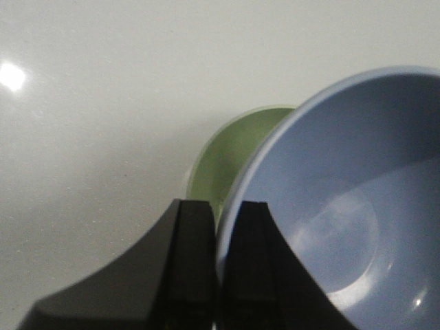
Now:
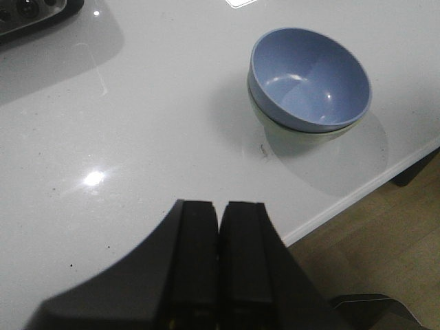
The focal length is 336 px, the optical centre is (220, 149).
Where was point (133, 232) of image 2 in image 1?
out of view
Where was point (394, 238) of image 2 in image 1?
hidden
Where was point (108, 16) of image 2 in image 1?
out of view
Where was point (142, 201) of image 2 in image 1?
out of view
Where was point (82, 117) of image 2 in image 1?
out of view
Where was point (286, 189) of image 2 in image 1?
out of view
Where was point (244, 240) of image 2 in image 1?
on the gripper
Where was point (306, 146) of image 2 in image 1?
hidden
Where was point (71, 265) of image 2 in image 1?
out of view
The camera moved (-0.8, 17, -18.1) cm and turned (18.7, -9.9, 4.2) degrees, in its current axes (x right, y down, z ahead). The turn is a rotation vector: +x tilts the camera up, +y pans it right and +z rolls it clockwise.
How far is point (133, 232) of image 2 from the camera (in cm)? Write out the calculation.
Same point in image 1: out of view, so can't triangulate
Depth ≈ 34.7 cm
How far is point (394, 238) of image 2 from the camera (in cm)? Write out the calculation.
Same point in image 1: hidden, so can't triangulate
Depth ≈ 111.6 cm
